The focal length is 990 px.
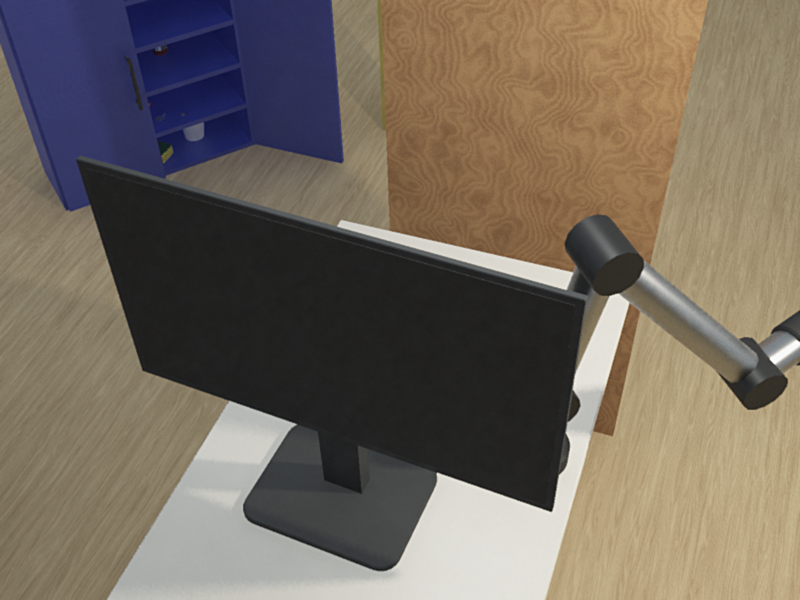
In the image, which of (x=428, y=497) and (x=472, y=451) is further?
(x=428, y=497)

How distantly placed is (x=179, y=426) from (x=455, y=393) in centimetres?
135.9

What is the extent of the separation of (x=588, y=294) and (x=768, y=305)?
1.571 metres

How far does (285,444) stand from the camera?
4.428ft

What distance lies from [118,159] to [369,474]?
5.852 ft

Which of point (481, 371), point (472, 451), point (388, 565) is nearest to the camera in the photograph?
point (481, 371)

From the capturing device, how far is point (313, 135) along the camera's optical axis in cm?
291.1

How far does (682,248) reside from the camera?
2658 mm

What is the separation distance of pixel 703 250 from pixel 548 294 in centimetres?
188.5

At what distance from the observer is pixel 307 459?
133.1cm

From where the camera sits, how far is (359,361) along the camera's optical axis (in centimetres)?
108.1

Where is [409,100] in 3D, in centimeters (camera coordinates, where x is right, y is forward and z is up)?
(1.7, 178.4, 35.9)

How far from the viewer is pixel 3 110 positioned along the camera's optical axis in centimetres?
318.5

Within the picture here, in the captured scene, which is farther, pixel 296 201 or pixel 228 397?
pixel 296 201

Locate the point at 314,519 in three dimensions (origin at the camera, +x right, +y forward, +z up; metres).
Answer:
(-0.109, 1.265, -0.280)

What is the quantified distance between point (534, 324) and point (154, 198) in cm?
41.8

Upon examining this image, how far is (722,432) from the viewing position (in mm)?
2227

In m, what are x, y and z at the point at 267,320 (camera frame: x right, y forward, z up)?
(-0.147, 1.100, -0.023)

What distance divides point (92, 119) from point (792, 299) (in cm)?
189.5

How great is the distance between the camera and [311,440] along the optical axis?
1.353 m

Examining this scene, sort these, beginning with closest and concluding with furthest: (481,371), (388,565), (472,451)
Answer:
1. (481,371)
2. (472,451)
3. (388,565)

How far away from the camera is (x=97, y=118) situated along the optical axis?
8.783ft

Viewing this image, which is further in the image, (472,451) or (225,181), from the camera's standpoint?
(225,181)
